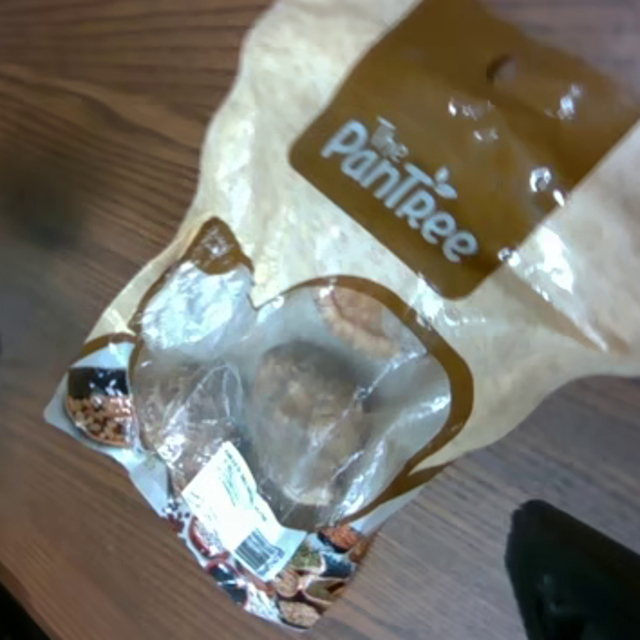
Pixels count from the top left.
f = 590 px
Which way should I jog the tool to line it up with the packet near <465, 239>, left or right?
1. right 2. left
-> 1. right
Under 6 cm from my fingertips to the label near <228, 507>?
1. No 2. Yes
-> 1. No
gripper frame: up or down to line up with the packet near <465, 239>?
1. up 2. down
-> 1. up
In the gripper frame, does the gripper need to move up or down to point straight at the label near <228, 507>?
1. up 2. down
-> 2. down
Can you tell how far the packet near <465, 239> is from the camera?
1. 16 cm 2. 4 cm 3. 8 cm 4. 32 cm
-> 1. 16 cm
